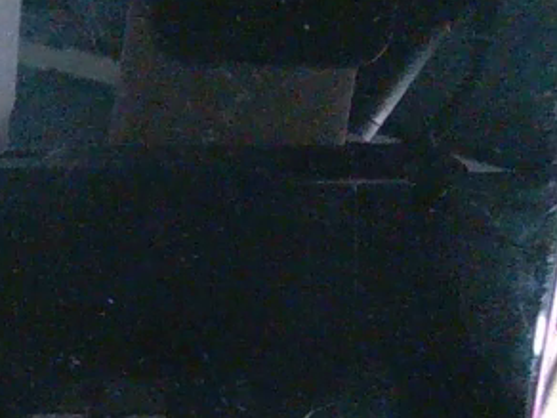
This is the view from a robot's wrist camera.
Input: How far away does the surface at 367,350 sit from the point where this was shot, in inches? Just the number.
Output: 2.9
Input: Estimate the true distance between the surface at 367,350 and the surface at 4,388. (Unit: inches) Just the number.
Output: 1.4
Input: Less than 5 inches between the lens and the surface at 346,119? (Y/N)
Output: Y
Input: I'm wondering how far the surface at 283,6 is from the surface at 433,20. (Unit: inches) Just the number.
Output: 0.5
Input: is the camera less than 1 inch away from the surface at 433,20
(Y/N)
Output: N
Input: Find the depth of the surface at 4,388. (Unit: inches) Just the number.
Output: 2.9
